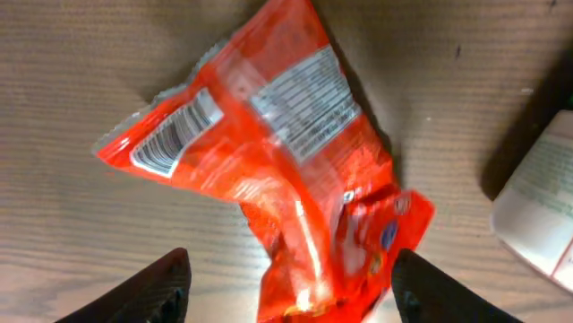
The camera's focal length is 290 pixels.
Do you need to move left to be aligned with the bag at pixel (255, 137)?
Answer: yes
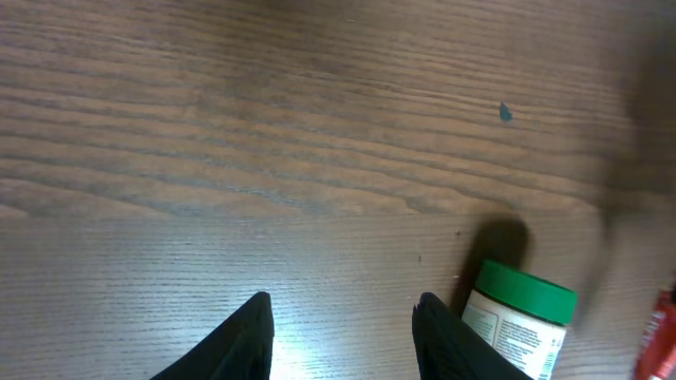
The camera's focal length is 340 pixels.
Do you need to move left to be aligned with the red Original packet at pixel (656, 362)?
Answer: no
